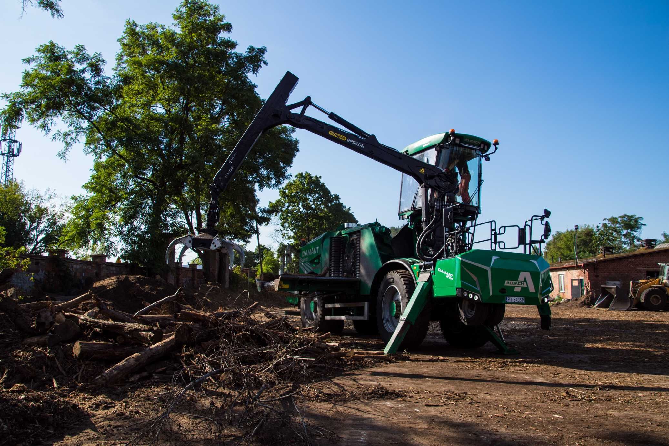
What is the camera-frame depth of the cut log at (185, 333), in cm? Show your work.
Edge pixels: (184, 323), (184, 344)
Actual span across the line of sight ≈ 28.2 cm
Span in the image = 344 − 323 = 21 px
Focal length ≈ 480 px
Depth = focal length × actual span / span in the image = 480 × 28.2 / 21 = 644.6 cm
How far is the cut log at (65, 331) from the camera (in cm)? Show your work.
Edge pixels: (56, 336), (78, 325)
Actual span across the line of sight ≈ 31.7 cm
Span in the image = √((78 − 56)² + (336 − 325)²) = 25 px
Depth = focal length × actual span / span in the image = 480 × 31.7 / 25 = 608.6 cm
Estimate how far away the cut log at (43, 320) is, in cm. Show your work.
Edge pixels: (44, 308), (44, 332)
Actual span across the line of sight ≈ 31.7 cm
Span in the image = 332 − 308 = 24 px
Depth = focal length × actual span / span in the image = 480 × 31.7 / 24 = 634.0 cm
